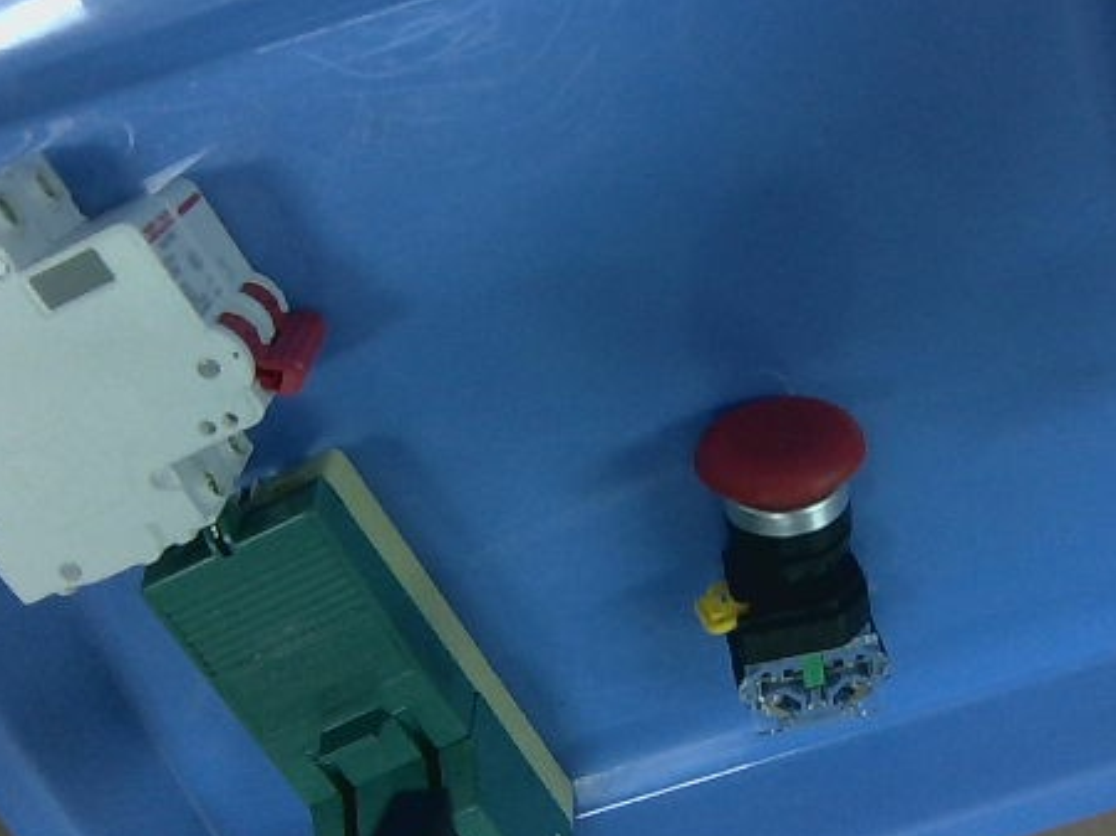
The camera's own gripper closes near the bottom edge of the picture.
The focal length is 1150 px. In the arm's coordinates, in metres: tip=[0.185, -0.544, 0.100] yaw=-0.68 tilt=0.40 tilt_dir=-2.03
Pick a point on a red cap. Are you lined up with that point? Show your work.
Red cap: at (779, 452)
Going straight down, the gripper lands at: (727, 486)
Error right in the image: about 0.011 m
Error up in the image: about 0.005 m
Image right, in the arm's axes = (cos(yaw), sin(yaw)) = (cos(-0.68), sin(-0.68)) = (0.778, -0.629)
Image up, in the arm's axes = (-sin(yaw), cos(yaw)) = (0.629, 0.778)
Move = error right * image right + error up * image up = 0.011 * (0.778, -0.629) + 0.005 * (0.629, 0.778) = (0.012, -0.003) m
New position = tip + move = (0.185, -0.544) + (0.012, -0.003) = (0.197, -0.547) m
Length of the move = sqrt(0.012^2 + (-0.003)^2) = 0.012 m
Lined up (within 0.02 m)? 0.012 < 0.02, so yes
